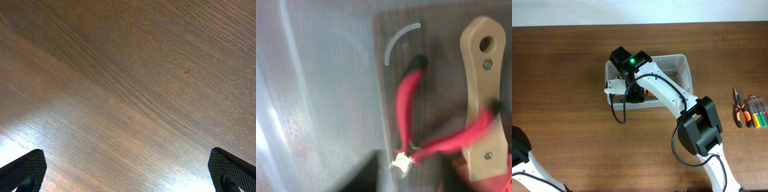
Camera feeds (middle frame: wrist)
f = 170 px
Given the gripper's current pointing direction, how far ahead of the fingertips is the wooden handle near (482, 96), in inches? Around 1.3 in forward.
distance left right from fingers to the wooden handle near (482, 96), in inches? Around 2.0 in to the right.
